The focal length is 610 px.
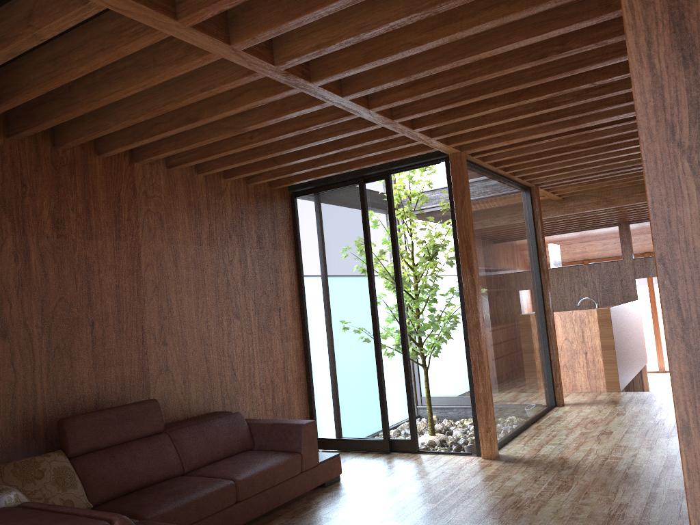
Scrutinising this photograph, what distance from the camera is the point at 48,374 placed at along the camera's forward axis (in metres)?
3.36

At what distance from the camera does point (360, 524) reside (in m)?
3.35

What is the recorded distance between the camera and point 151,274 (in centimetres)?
404

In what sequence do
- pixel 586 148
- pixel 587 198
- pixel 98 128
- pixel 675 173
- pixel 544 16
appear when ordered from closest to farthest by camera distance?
pixel 675 173
pixel 544 16
pixel 98 128
pixel 586 148
pixel 587 198

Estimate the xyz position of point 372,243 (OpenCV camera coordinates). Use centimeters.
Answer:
(10, -19, 508)

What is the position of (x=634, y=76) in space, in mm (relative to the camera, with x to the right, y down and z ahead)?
(216, -149, 477)

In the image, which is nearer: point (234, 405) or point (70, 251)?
point (70, 251)

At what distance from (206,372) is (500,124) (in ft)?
8.74

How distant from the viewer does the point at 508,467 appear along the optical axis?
4173mm

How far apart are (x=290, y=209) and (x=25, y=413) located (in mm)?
2814

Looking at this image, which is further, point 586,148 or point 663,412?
point 663,412

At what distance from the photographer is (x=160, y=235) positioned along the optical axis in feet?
13.6

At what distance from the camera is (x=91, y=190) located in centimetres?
373

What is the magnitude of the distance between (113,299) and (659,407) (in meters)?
4.90

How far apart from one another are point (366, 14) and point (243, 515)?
2.69 meters

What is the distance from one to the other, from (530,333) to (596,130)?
2.20m

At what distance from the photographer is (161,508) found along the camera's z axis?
117 inches

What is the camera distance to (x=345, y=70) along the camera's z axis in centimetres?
284

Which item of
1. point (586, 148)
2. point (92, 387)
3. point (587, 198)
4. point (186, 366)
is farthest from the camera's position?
point (587, 198)

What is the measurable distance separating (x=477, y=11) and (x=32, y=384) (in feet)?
9.60

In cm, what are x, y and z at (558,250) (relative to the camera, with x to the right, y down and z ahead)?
(313, -24, 957)

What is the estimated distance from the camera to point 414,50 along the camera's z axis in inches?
106

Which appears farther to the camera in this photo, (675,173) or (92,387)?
(92,387)
